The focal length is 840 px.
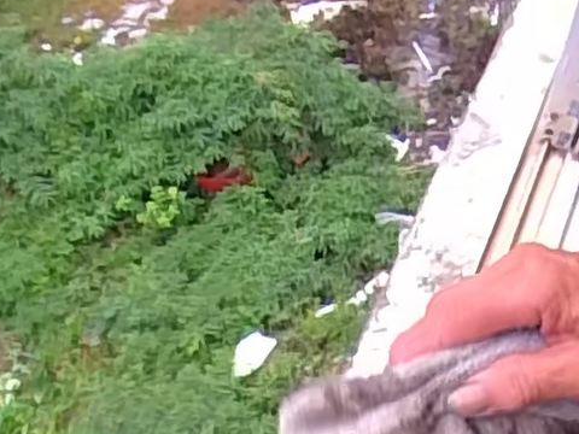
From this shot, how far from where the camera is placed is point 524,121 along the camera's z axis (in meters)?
0.769

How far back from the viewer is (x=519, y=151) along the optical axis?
0.753 meters

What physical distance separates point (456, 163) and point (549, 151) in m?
0.082

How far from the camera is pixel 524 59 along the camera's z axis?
2.650 ft

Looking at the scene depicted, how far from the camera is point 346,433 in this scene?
0.381 m

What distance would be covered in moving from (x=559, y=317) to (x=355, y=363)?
0.288 metres

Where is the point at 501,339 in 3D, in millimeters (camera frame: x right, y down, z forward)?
(95, 55, 370)

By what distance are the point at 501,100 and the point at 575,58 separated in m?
0.148

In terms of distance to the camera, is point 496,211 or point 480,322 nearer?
point 480,322

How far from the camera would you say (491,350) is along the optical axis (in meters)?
0.369

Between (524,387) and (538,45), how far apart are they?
54.2 centimetres

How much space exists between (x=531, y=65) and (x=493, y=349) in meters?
0.504

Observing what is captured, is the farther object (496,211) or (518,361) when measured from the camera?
(496,211)

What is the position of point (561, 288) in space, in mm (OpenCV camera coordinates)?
(119, 31, 357)

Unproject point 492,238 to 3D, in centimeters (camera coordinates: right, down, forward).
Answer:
(16.5, 1.7, 66.6)

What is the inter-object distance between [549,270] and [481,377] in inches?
2.22

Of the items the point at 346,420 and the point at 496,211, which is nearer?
the point at 346,420

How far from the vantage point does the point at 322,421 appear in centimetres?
39.4

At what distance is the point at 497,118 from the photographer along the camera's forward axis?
76.7cm

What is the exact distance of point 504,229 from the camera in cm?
67.3

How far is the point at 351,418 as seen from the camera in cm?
38.3
